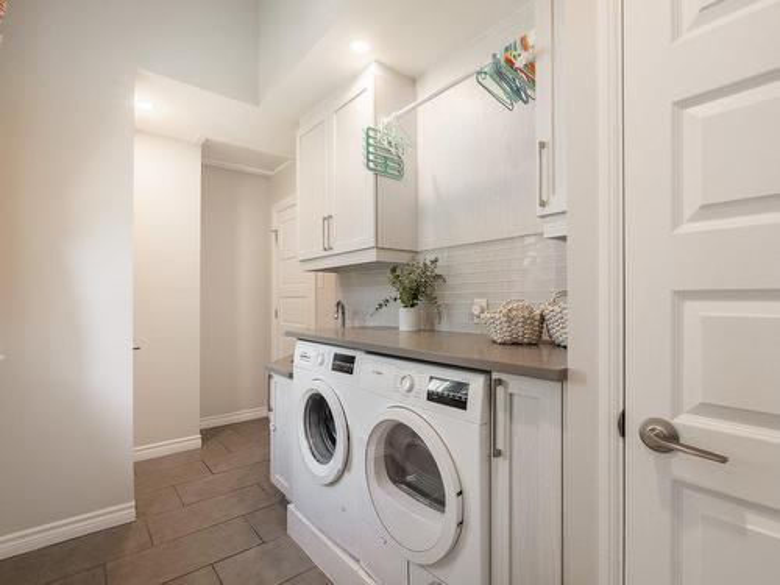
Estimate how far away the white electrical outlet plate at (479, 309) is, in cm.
180.6
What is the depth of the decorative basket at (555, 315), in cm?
135.7
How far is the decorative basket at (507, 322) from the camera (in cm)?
143.7
